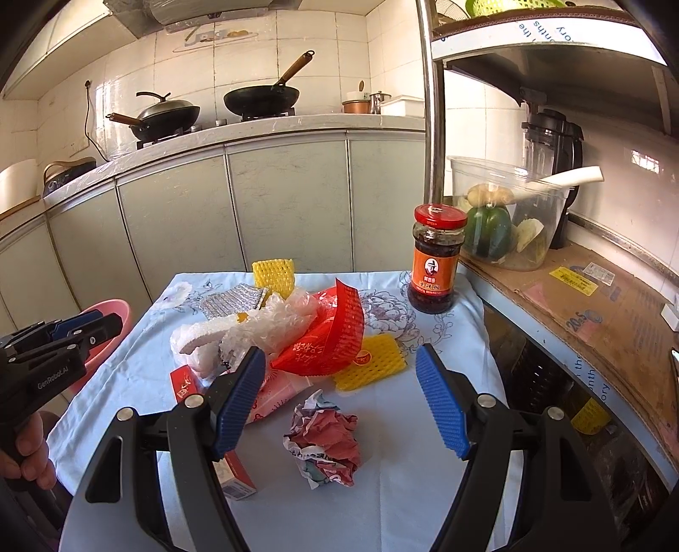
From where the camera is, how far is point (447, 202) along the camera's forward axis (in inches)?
18.10

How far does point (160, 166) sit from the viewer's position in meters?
0.60

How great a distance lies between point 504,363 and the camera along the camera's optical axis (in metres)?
0.60

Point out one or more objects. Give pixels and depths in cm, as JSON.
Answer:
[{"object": "crumpled paper ball", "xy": [325, 444], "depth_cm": 15.6}, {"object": "sauce jar", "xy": [437, 259], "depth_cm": 29.5}]

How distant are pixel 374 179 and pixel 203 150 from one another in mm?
585

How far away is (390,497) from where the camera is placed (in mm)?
147

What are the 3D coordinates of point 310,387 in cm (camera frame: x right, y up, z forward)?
(-3.1, -11.0, 25.2)

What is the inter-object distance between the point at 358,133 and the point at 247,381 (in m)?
0.87

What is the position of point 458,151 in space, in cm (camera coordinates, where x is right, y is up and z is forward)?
(42.5, 46.5, 79.4)

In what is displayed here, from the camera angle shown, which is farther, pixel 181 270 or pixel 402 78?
pixel 402 78

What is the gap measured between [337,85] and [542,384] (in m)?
1.56

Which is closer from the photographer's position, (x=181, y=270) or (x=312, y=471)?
(x=312, y=471)

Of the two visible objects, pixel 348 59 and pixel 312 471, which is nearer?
pixel 312 471

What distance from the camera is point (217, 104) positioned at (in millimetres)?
976

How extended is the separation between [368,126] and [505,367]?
85.9cm

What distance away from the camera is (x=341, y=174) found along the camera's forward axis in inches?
32.62

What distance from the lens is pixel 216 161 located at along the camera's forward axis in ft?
2.20

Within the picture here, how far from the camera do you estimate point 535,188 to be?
286mm
